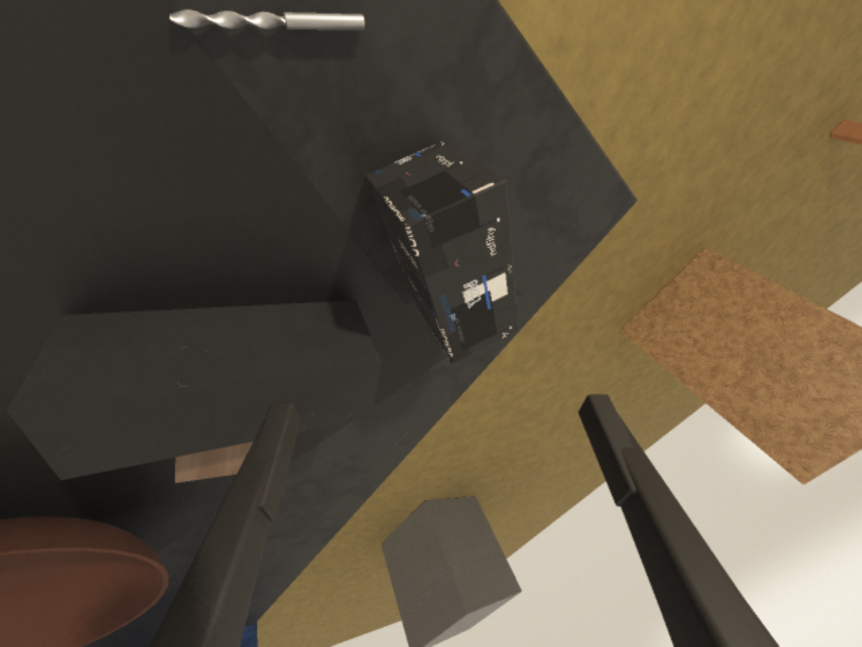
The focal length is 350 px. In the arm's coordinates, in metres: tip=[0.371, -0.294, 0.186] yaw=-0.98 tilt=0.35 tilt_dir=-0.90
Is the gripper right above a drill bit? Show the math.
Drill bit: pixel (271, 20)
Where the gripper would land: (371, 269)
Offset right in the image ~ -0.025 m
Offset up in the image ~ 0.106 m
Image right, in the arm's axes = (cos(yaw), sin(yaw)) = (cos(-0.98), sin(-0.98)) = (0.557, -0.830)
Image up, in the arm's axes = (-sin(yaw), cos(yaw)) = (0.830, 0.557)
Move = offset right * image right + offset up * image up = -0.025 * (0.557, -0.830) + 0.106 * (0.830, 0.557) = (0.074, 0.080) m
New position = tip + move = (0.371, -0.294) + (0.074, 0.080) = (0.445, -0.214) m
Length of the move = sqrt(0.074**2 + 0.080**2) = 0.109 m
Lined up (within 0.02 m)? 0.109 >= 0.02, so no
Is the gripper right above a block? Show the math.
Block: pixel (190, 380)
Where the gripper would land: (371, 269)
Offset right in the image ~ -0.088 m
Offset up in the image ~ -0.002 m
Image right, in the arm's axes = (cos(yaw), sin(yaw)) = (cos(-0.98), sin(-0.98)) = (0.557, -0.830)
Image up, in the arm's axes = (-sin(yaw), cos(yaw)) = (0.830, 0.557)
Move = offset right * image right + offset up * image up = -0.088 * (0.557, -0.830) + (-0.002) * (0.830, 0.557) = (-0.051, 0.072) m
New position = tip + move = (0.371, -0.294) + (-0.051, 0.072) = (0.320, -0.222) m
Length of the move = sqrt((-0.051)**2 + 0.072**2) = 0.088 m
Lined up (within 0.02 m)? 0.088 >= 0.02, so no
